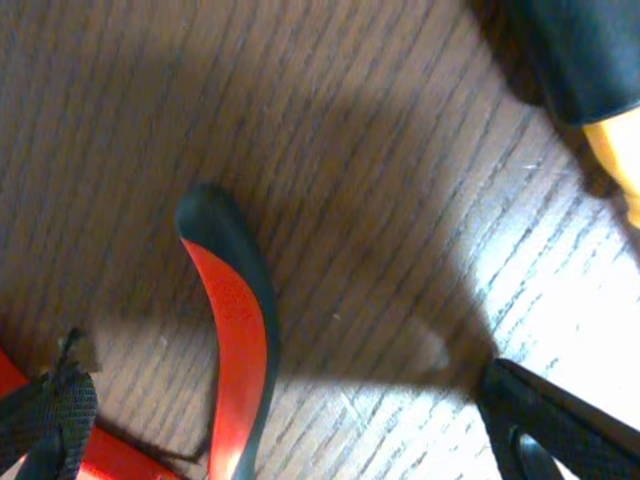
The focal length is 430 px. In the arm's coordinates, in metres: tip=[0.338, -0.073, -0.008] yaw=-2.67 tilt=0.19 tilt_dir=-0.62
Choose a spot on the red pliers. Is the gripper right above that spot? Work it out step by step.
Red pliers: pixel (235, 332)
Spot straight below the gripper: (285, 381)
Gap right in the picture ≈ -0.009 m
Gap up in the picture ≈ 0.018 m
Picture right, in the arm's axes = (cos(yaw), sin(yaw)) = (cos(-2.67), sin(-2.67)) = (-0.891, -0.454)
Picture up, in the arm's axes = (-sin(yaw), cos(yaw)) = (0.454, -0.891)
Move = gap right * picture right + gap up * picture up = -0.009 * (-0.891, -0.454) + 0.018 * (0.454, -0.891) = (0.016, -0.012) m
New position = tip + move = (0.338, -0.073) + (0.016, -0.012) = (0.354, -0.085) m
Distance to move = sqrt(0.016^2 + (-0.012)^2) = 0.02000 m
Lined up (within 0.02 m)? 0.02000 >= 0.02, so no
